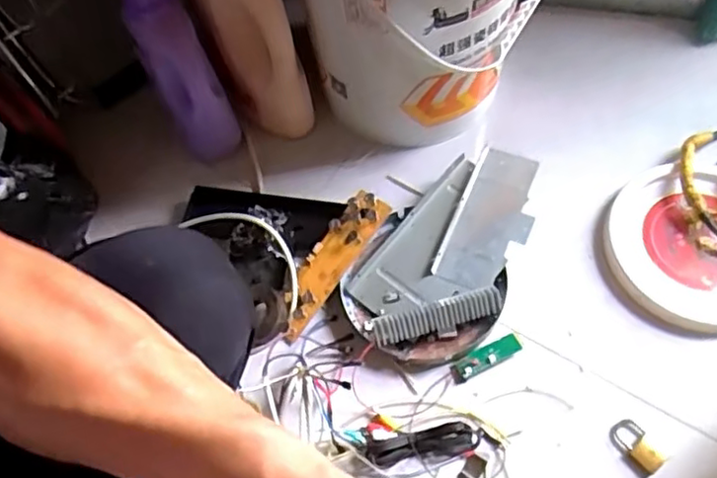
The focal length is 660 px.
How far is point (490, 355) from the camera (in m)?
0.781
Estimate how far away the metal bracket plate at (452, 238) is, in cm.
83.8
